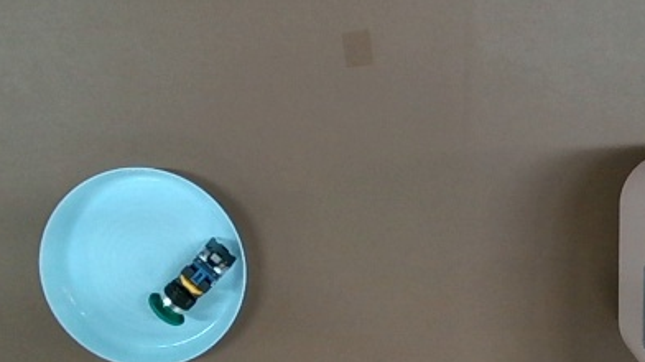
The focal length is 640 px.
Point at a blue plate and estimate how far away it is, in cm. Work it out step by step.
Position in the image: (124, 232)
Endpoints: (69, 194), (216, 341)
Apparent size = sqrt((216 - 69)**2 + (341 - 194)**2) = 208 px
Real size ~ 18.6 cm
Distance from the camera = focal length * real size / apparent size = 640 * 18.6 / 208 = 57.2 cm
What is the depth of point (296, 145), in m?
0.57
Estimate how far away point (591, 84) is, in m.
0.56
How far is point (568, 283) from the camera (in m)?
0.59
